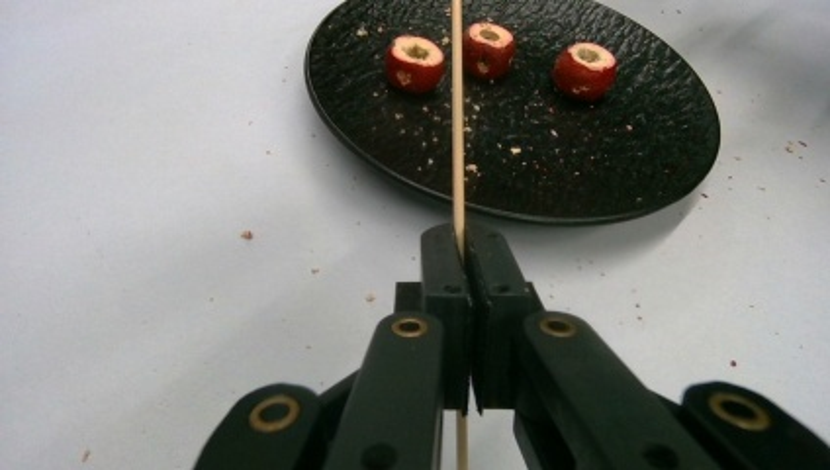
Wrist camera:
Side to side, the width of the red hollowed fruit at (584, 73) is about 3.1 centimeters.
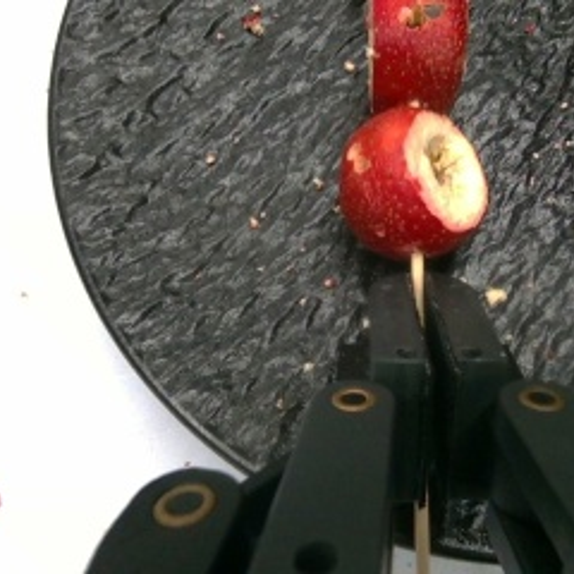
Side to side, the width of the red cored fruit at (414, 182) is about 2.5 centimeters.
